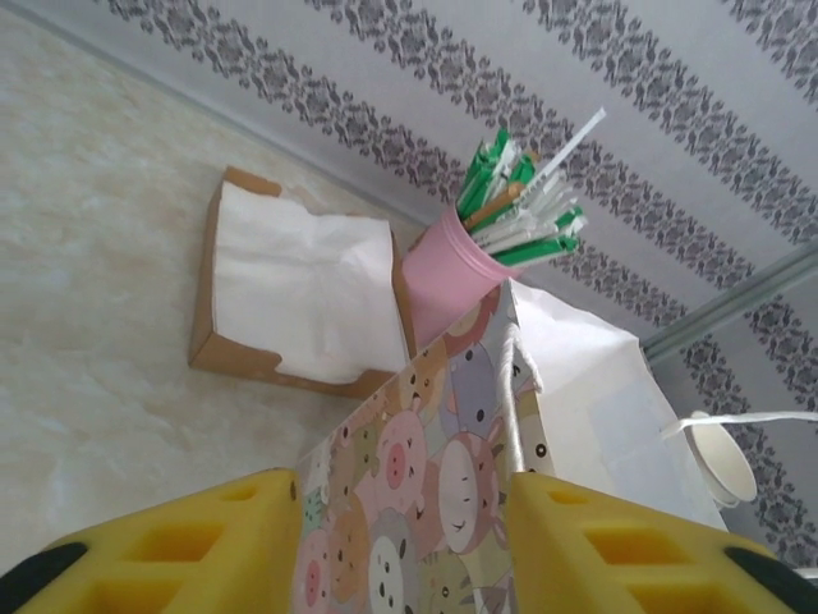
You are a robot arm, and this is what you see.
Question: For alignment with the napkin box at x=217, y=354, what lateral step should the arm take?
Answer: Close to 15.2 cm to the left.

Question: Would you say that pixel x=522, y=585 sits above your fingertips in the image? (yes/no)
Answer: No.

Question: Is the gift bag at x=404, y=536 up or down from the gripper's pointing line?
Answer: It's down.

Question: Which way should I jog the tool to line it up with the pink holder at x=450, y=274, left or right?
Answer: Right, that's it.

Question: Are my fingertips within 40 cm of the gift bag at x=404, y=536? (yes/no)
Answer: Yes

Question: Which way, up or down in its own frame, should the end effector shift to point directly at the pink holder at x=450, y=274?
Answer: Shift down.

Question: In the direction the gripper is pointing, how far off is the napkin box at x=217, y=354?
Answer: 28.3 cm along the approach axis.

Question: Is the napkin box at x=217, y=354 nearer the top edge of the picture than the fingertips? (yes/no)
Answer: Yes.

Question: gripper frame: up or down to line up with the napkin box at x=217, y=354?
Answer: It's down in the gripper's frame.

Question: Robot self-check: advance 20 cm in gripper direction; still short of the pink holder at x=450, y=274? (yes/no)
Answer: Yes

